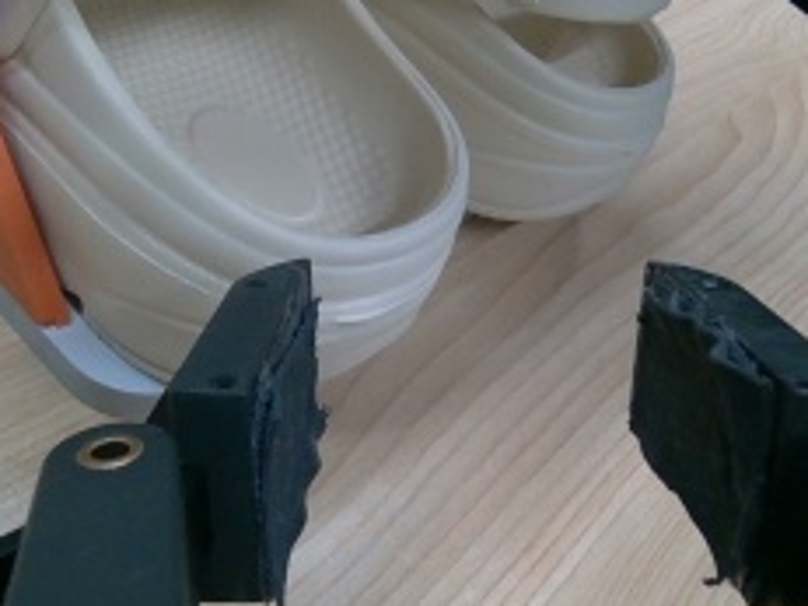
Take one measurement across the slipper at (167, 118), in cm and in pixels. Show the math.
Physical span ≈ 8.7 cm
Opposite edges: (23, 174), (382, 35)
Apparent span = √((382 − 23)² + (174 − 35)²) = 385 px
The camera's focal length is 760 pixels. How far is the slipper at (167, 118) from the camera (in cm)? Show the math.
Depth = focal length × physical span / apparent span = 760 × 8.7 / 385 = 17.2 cm
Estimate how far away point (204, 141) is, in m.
0.177
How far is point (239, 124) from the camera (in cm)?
18.4
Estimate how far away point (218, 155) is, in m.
0.175
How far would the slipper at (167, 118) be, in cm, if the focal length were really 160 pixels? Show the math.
Depth = focal length × physical span / apparent span = 160 × 8.7 / 385 = 3.6 cm
